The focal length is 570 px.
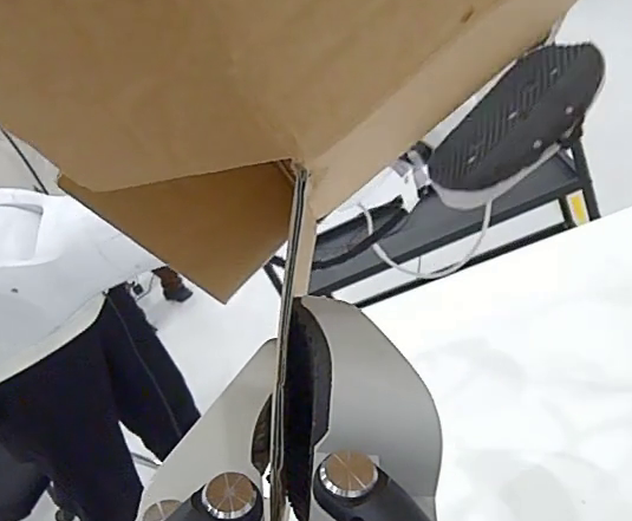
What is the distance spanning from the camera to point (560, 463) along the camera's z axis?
13.77 inches

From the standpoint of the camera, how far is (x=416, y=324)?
56.0 centimetres

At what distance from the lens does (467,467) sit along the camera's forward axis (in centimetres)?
38.3

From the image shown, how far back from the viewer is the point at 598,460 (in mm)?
338

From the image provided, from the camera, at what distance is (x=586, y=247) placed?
528 millimetres

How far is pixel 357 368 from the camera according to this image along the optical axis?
106 mm

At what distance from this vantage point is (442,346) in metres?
0.511

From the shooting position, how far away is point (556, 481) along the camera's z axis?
0.339 metres

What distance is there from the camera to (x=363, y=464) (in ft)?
0.278

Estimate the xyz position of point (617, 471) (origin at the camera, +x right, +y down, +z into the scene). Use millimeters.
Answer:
(178, 128, 325)
